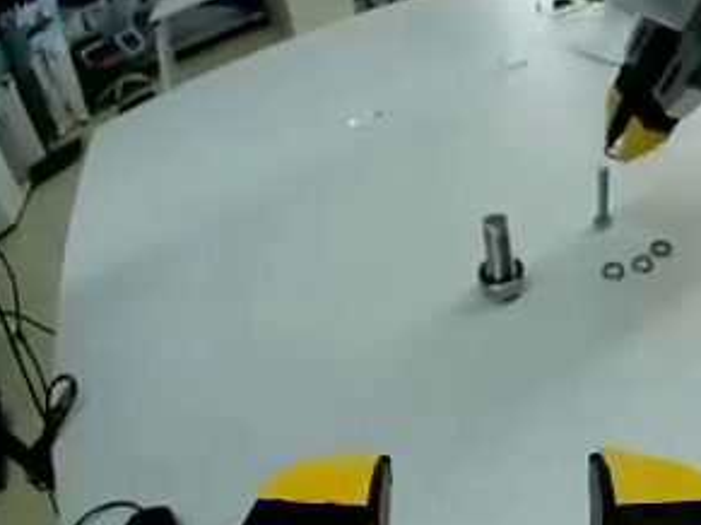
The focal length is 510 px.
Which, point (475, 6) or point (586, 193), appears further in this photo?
point (475, 6)

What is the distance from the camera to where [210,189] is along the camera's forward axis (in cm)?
65.4

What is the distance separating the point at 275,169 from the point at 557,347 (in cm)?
43.0

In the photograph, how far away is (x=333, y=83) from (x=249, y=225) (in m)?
0.375

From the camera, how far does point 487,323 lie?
1.203ft

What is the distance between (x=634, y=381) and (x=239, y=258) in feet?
1.261

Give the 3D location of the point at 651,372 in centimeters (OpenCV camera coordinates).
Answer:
(19.4, 7.6, 28.9)

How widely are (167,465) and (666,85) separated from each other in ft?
1.487

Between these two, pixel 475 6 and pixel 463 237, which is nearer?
pixel 463 237

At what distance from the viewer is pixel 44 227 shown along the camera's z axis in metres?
2.865

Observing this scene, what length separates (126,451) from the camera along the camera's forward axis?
1.232 feet

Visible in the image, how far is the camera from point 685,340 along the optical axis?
295 mm

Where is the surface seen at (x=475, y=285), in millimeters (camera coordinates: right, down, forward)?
(99, 19, 399)

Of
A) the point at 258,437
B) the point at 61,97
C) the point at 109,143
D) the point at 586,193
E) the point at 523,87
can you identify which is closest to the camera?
the point at 258,437

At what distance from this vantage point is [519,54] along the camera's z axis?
28.92 inches

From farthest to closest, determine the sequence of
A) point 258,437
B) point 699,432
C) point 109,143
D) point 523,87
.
point 109,143, point 523,87, point 258,437, point 699,432

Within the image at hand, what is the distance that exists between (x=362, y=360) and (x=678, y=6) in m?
0.321

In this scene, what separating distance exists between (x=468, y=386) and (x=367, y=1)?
14.782 ft

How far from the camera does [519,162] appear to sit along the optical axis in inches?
19.87

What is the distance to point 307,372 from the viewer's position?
15.14 inches

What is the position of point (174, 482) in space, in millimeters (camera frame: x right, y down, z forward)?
(-139, 161, 342)

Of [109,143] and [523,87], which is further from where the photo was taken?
[109,143]

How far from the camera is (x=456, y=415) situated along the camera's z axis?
0.319 m
